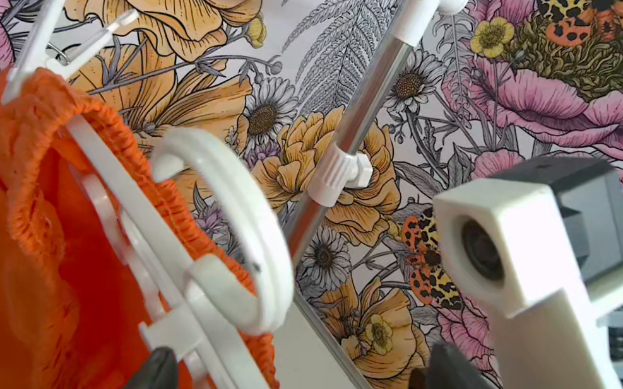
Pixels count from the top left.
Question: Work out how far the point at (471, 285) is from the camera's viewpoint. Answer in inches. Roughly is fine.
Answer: Approximately 5 inches.

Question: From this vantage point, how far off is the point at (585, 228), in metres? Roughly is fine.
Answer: Approximately 0.12 metres.

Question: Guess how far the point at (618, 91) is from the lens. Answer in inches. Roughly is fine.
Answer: Approximately 21 inches.

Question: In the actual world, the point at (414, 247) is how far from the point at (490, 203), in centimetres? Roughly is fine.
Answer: Approximately 66 centimetres.

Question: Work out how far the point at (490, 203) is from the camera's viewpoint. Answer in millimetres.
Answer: Approximately 116 millimetres.

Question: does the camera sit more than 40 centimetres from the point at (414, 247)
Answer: Yes.

